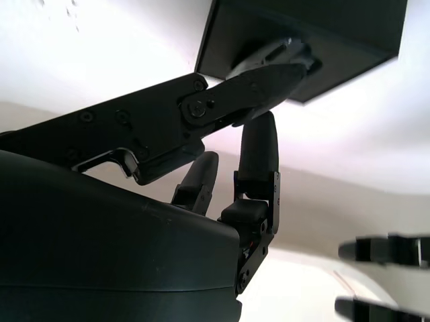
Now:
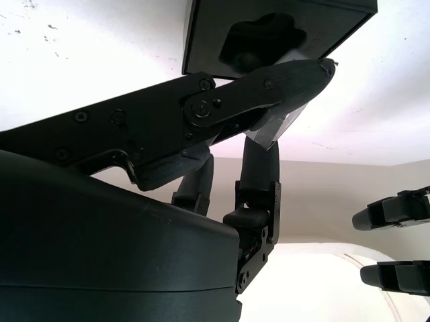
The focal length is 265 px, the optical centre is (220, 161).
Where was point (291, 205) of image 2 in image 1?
[290, 212]
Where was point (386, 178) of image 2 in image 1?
[393, 205]
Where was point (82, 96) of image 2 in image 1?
[99, 72]
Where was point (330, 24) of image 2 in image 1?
[347, 59]
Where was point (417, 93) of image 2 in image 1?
out of view
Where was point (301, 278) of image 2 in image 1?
[285, 285]
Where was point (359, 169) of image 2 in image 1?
[367, 190]
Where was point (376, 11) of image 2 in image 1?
[397, 53]
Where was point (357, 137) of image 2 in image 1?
[368, 162]
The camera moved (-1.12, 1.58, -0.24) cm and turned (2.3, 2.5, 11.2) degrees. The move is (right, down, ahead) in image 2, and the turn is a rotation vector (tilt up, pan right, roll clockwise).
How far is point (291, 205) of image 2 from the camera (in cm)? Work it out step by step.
Same point in image 1: (290, 212)
Lens distortion: small
Without the rotation = (290, 212) rotated by (-2.3, -2.5, -11.2) degrees = (288, 209)
Disparity in y = 209 − 205 = 4 px, too small to triangulate
Depth by eye ≈ 104.1 cm
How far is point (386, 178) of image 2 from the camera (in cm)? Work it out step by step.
Same point in image 1: (393, 205)
Lens distortion: small
Without the rotation = (393, 205) rotated by (-2.3, -2.5, -11.2) degrees = (384, 182)
Disparity in y = 182 − 178 = 4 px, too small to triangulate
Depth by eye ≈ 105.1 cm
